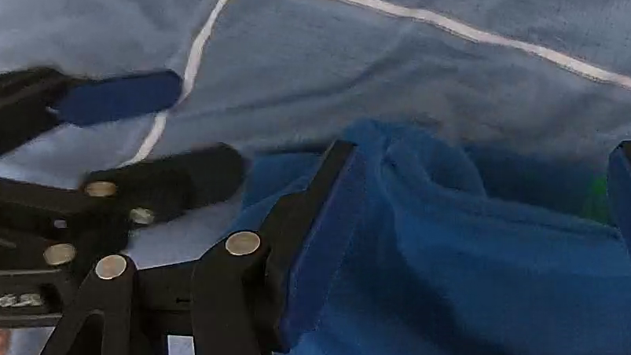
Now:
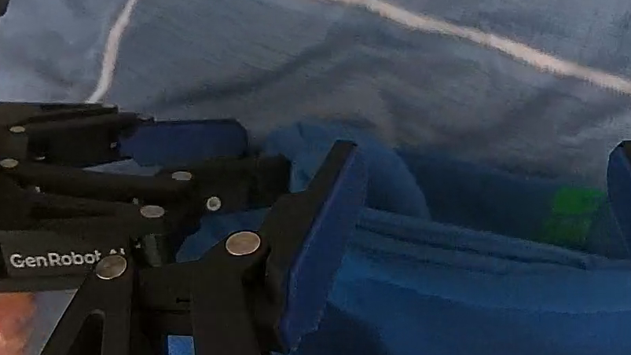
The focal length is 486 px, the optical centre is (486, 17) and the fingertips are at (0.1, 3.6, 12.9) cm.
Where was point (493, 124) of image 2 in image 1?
[543, 122]
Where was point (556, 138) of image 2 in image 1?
[595, 135]
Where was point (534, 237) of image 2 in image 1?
[577, 213]
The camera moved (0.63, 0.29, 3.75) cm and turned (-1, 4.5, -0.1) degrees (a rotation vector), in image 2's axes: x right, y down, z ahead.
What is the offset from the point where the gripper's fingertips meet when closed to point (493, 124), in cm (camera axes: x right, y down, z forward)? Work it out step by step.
In image 1: (543, 122)
Lens distortion: small
Without the rotation = (543, 122) rotated by (1, -4.5, 0.1) degrees = (504, 113)
Shift in x = 504 - 493 = 11 px
Pixels from centre = 504 - 486 = 18 px
Depth = (focal length * move right - pixels from centre * move ahead) / shift = (486 * 0.63 - 18 * 3.75) / 11 = (306.18 - 67.5) / 11 = 238.68 / 11 = 21.7 cm
Right of the camera = (x - centre x) * depth / focal length = (493 - 486) * 21.7 / 486 = 0.3 cm
Down from the camera = (y - centre y) * depth / focal length = (124 - 17) * 21.7 / 486 = 4.8 cm
Offset = (right, down, depth) - fingertips = (0.3, 4.8, 21.7) - (0.1, 3.6, 12.9) = (0.2, 1.2, 8.8) cm
Is that point where the fingertips would close? no
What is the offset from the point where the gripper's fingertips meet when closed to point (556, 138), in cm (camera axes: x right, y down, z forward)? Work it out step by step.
In image 1: (595, 135)
Lens distortion: small
Without the rotation = (595, 135) rotated by (1, -4.5, 0.1) degrees = (555, 125)
Shift in y = 125 - 138 = -13 px
Pixels from centre = 125 - 17 = 108 px
Depth = (focal length * move down - pixels from centre * move ahead) / shift = (486 * 0.29 - 108 * 3.75) / (-13) = (140.94 - 405) / (-13) = -264.06 / (-13) = 20.3 cm
Right of the camera ~ 3.0 cm
Down from the camera ~ 5.2 cm
Offset = (right, down, depth) - fingertips = (3.0, 5.2, 20.3) - (0.1, 3.6, 12.9) = (2.9, 1.6, 7.4) cm
Is that point where the fingertips would close? no
